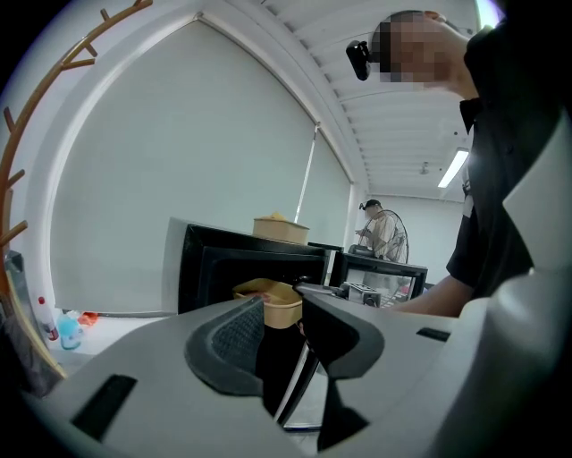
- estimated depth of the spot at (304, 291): 9.8in.
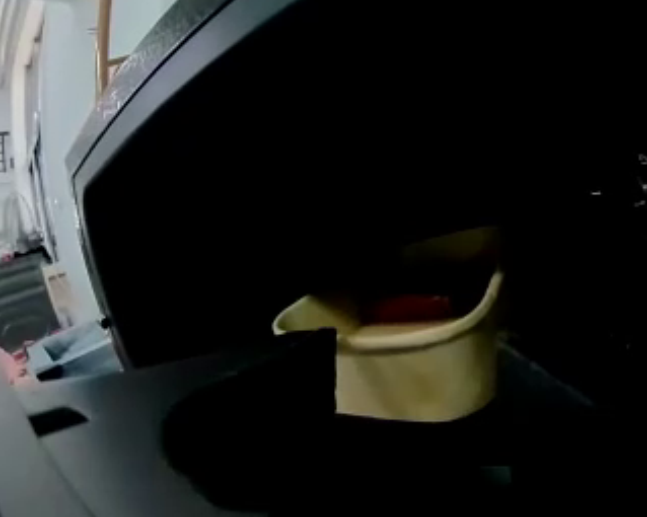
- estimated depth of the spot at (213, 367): 3.0in.
